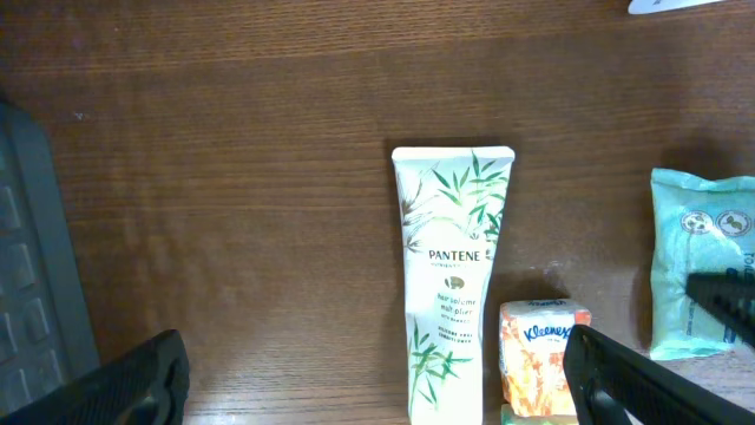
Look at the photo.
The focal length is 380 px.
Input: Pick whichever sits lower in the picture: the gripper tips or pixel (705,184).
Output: The gripper tips are lower in the picture.
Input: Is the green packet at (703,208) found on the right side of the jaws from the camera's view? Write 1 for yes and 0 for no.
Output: 1
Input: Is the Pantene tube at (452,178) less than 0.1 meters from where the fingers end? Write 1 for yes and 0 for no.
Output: 0
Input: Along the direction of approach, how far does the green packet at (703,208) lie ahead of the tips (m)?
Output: The along-axis distance from the fingertips to the green packet at (703,208) works out to 0.125 meters.
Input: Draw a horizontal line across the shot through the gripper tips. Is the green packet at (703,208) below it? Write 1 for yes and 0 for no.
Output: 0.
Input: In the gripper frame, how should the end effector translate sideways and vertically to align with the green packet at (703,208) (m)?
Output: To center the green packet at (703,208) on the tool axis, the gripper moves 0.186 meters to the right and 0.020 meters down.
